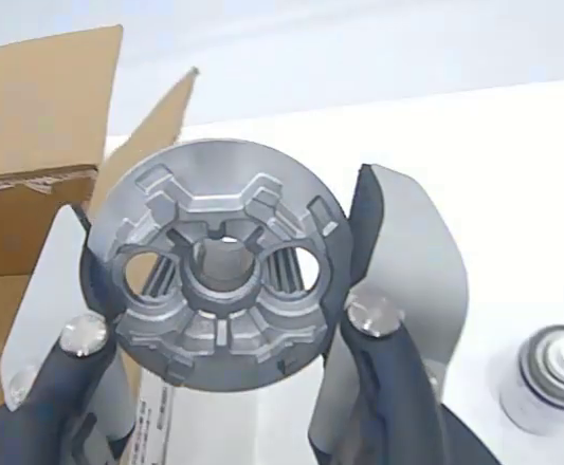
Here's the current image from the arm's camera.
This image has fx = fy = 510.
Compute the depth of the small can seen at [558, 383] in camera coordinates.
(A) 0.49 m
(B) 0.09 m
(C) 0.27 m
(D) 0.15 m
Answer: C
Does the white tabletop seen at [532, 178] appear deeper in the image than the spot at pixel [250, 133]?
(A) Yes
(B) No
Answer: B
what's the real distance the white tabletop seen at [532, 178] to the small can seen at [558, 383]
(A) 0.42 m
(B) 0.20 m
Answer: B
Is the spot at pixel [262, 293] nearer the camera than the spot at pixel [483, 235] is?
(A) Yes
(B) No
Answer: A
From the spot at pixel [155, 337], how far is the spot at pixel [239, 371]? Roughly is fine.
Answer: 0.02 m
The spot at pixel [376, 93] vs the spot at pixel [303, 1]: is the first one nearer the camera?
(A) Yes
(B) No
Answer: A
